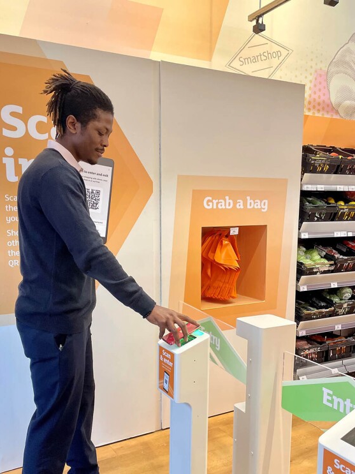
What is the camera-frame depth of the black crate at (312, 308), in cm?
381.8
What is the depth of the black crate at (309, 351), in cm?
393.6
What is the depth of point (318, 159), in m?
3.74
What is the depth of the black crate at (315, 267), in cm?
375.0
